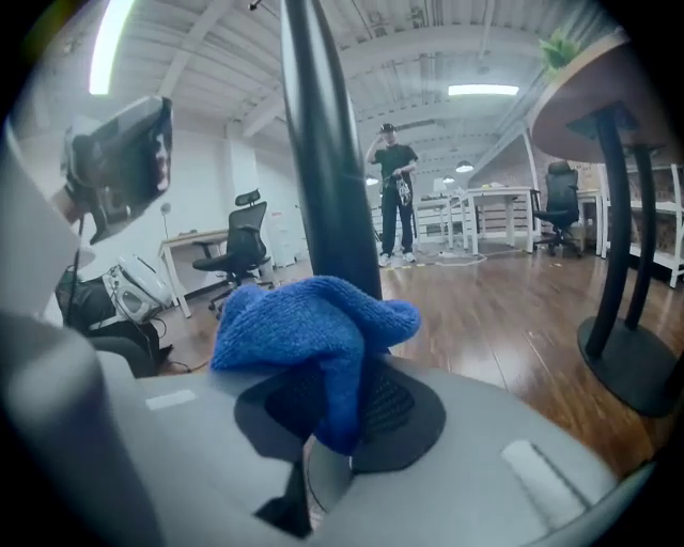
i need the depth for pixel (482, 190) 1.39 meters
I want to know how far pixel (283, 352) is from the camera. 0.06 meters
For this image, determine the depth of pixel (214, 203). 2.13 meters
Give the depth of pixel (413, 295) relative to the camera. 1.04 meters
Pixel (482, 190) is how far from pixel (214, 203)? 3.81 meters
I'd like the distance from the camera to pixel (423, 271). 1.46 meters
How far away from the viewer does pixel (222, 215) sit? 2.30 meters
